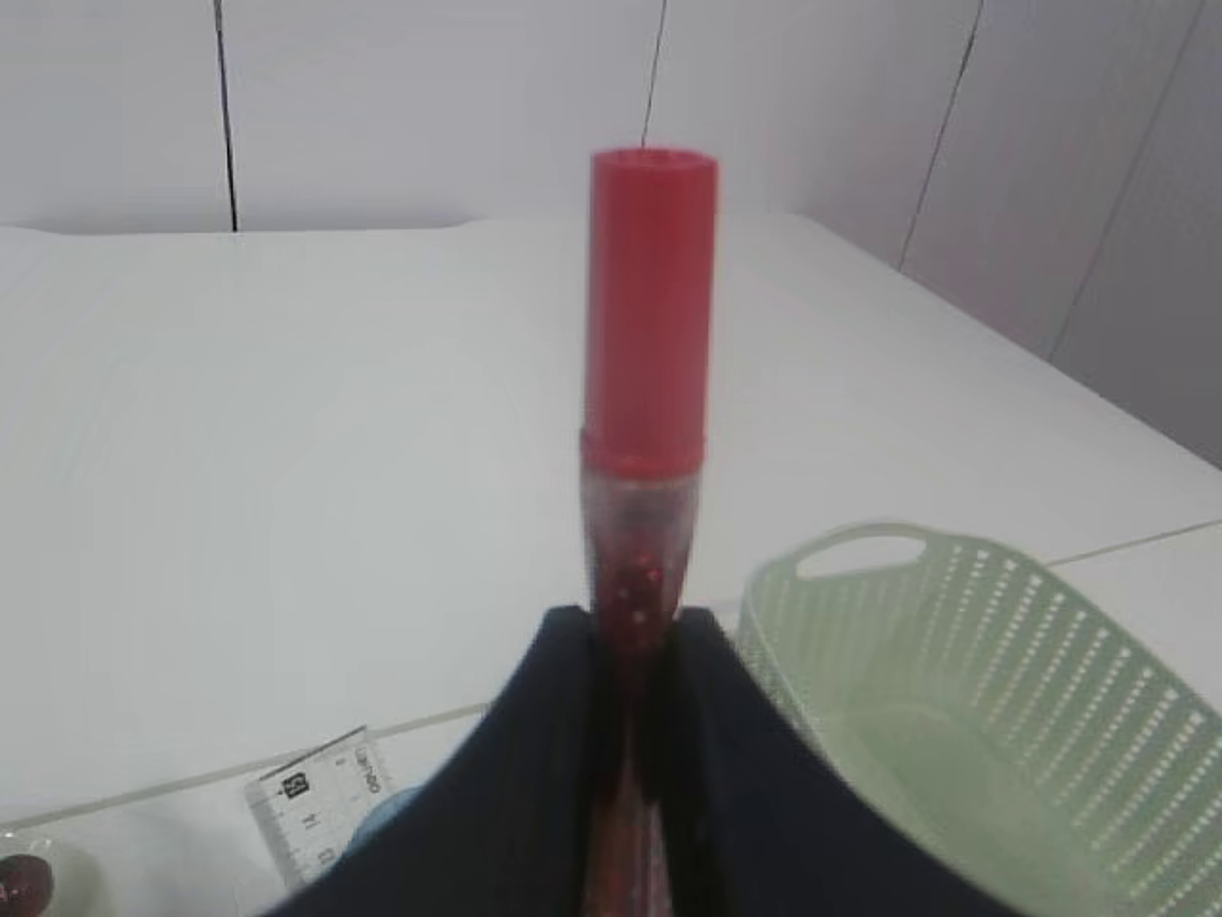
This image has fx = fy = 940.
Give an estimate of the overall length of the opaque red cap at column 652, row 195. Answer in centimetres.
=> 3.3cm.
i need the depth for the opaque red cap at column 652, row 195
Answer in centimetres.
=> 8.9cm.
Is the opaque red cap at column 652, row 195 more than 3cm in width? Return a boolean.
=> False
